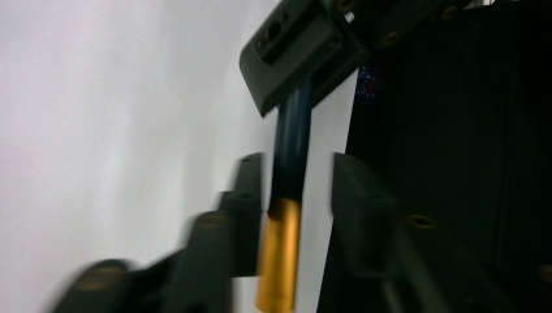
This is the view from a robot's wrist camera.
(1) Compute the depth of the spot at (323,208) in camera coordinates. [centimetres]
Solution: 18.3 cm.
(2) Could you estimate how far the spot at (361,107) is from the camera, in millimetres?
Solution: 192 mm.
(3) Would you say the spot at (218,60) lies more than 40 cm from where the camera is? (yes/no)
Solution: No.
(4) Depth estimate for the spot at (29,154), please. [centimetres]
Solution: 13.7 cm.
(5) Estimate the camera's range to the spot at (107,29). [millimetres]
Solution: 145 mm.
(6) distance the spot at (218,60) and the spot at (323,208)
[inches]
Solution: 4.4 in.
